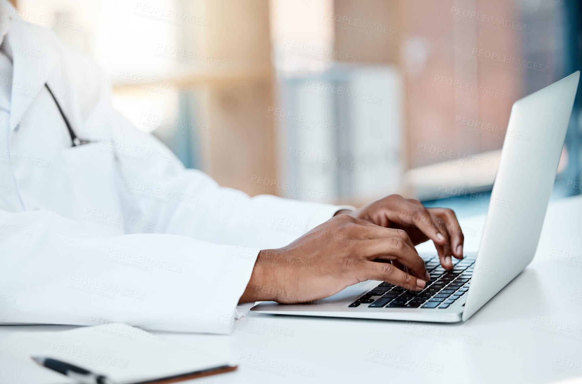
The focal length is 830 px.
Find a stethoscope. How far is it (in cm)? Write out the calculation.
Location: (67, 124)
Edge pixels: (45, 83), (81, 144)
Span in pixels = sqrt((81 - 45)^2 + (144 - 83)^2) = 71 px
Actual span ≈ 9.9 cm
Distance = focal length * actual span / span in pixels = 830 * 9.9 / 71 = 115.7 cm
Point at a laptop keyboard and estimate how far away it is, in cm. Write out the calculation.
Location: (430, 293)
Edge pixels: (351, 307), (472, 275)
Span in pixels = sqrt((472 - 351)^2 + (307 - 275)^2) = 125 px
Actual span ≈ 13.0 cm
Distance = focal length * actual span / span in pixels = 830 * 13.0 / 125 = 86.3 cm
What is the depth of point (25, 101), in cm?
107.1
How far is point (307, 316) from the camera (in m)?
0.824
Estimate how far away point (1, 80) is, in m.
1.082
